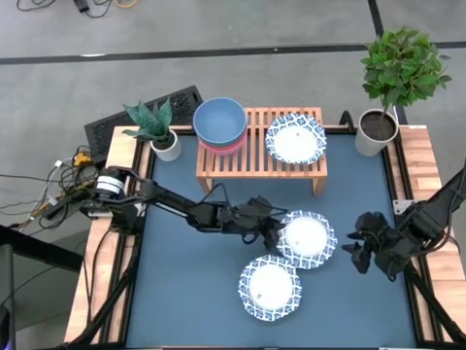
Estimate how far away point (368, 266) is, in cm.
76.5
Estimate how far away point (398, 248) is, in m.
0.671
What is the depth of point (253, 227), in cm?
86.6
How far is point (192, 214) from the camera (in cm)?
77.4
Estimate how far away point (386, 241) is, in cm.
75.2
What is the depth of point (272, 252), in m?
0.848
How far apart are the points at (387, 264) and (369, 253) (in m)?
0.106
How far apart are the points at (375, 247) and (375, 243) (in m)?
0.011
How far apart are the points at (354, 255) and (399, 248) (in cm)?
12.6
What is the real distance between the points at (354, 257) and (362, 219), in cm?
9.4
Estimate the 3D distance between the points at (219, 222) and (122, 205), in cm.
23.6
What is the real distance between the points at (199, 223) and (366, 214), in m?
0.423
